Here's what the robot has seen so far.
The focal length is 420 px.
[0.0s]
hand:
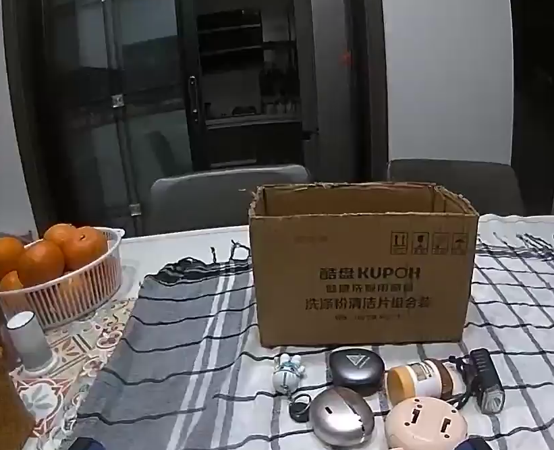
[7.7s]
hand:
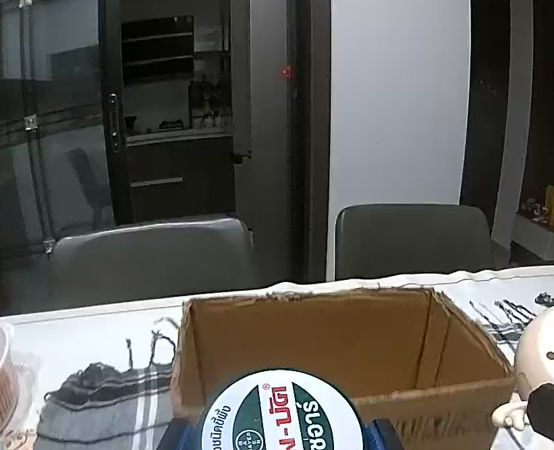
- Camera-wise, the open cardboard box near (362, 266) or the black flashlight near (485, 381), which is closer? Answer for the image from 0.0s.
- The black flashlight.
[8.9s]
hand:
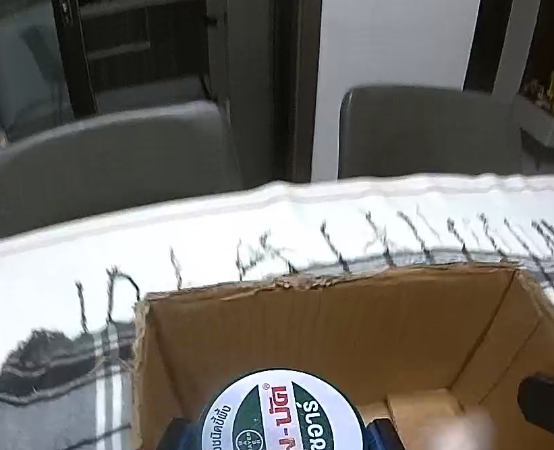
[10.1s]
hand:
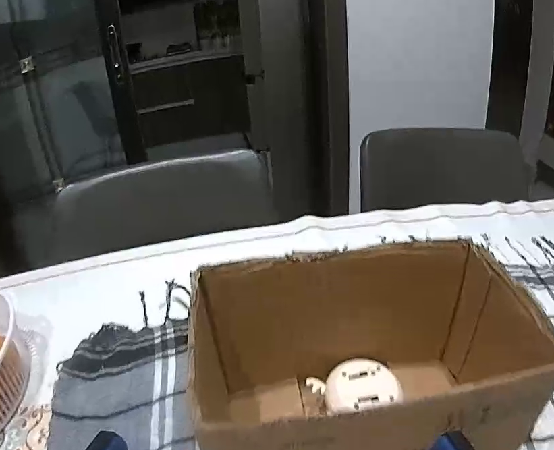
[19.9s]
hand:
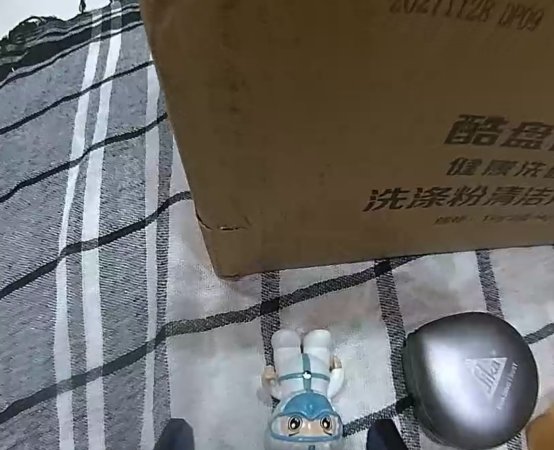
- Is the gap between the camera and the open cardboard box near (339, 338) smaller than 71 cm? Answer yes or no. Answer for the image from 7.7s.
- Yes.
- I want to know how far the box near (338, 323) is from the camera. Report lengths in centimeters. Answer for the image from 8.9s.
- 23.5 cm.
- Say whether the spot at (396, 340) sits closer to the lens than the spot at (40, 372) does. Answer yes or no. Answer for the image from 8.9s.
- Yes.
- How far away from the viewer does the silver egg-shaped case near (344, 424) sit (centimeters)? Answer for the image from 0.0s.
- 29.5 cm.
